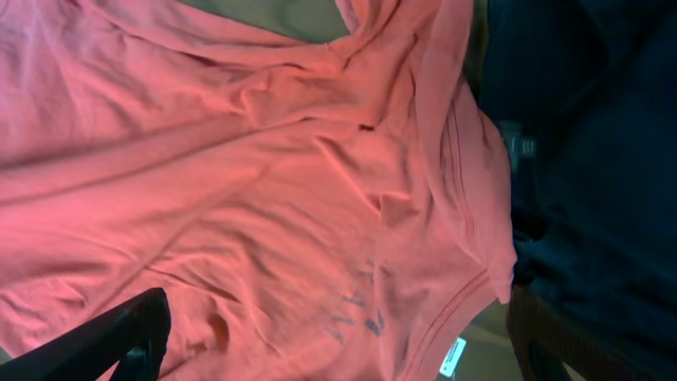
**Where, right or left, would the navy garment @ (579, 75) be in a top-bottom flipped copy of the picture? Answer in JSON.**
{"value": "right"}

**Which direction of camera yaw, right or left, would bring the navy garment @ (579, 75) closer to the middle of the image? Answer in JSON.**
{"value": "right"}

